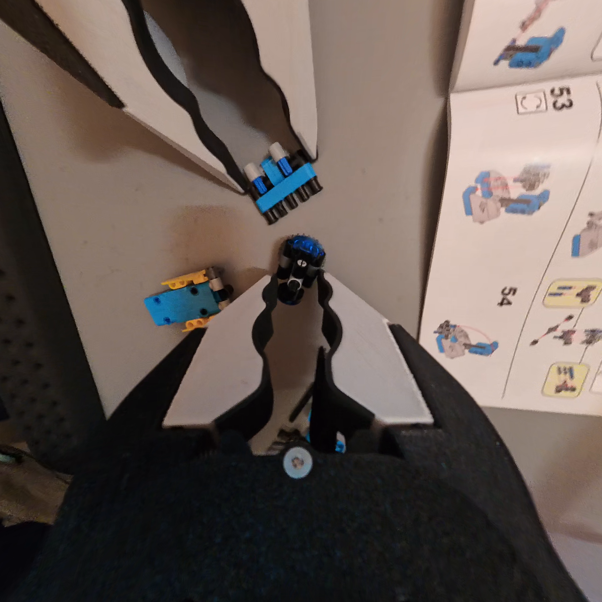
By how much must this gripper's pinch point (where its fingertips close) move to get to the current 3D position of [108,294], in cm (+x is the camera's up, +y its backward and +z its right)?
(-1.0, -5.5, -15.8)

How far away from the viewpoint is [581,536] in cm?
20.3

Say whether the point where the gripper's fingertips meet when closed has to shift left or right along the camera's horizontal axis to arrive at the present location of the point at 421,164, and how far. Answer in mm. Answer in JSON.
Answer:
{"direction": "right", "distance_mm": 66}

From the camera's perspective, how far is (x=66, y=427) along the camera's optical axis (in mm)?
252

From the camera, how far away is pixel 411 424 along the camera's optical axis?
0.06 metres

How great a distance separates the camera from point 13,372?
0.23 metres

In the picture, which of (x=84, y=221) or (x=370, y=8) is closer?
(x=370, y=8)

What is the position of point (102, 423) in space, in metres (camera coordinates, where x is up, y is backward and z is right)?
(-0.128, -0.264, -0.207)

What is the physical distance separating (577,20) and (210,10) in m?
0.16

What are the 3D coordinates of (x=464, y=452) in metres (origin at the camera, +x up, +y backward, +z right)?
(-0.034, -0.057, 0.037)

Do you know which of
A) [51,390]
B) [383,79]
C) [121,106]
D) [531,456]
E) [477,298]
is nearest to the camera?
[121,106]

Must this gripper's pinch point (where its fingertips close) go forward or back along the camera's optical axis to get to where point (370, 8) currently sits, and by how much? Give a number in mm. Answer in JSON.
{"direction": "back", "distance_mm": 34}

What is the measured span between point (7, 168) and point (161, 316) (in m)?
0.14

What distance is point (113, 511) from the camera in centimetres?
4.7

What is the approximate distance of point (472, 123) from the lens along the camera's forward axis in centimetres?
11.7

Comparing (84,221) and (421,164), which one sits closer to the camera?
(421,164)

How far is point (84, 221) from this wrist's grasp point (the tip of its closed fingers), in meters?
0.17

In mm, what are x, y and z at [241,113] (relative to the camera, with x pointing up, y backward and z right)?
(106, -144, -34)

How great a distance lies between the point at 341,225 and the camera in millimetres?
155

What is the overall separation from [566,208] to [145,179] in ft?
0.78

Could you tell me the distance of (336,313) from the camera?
0.10m

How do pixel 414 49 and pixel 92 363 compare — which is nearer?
pixel 414 49

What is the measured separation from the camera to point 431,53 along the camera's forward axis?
4.70 inches

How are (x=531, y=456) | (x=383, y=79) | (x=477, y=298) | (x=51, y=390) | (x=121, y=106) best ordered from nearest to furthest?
(x=121, y=106)
(x=383, y=79)
(x=477, y=298)
(x=531, y=456)
(x=51, y=390)

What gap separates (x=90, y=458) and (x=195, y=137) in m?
0.12

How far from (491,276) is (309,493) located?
15.1cm

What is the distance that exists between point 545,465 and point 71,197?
1.305ft
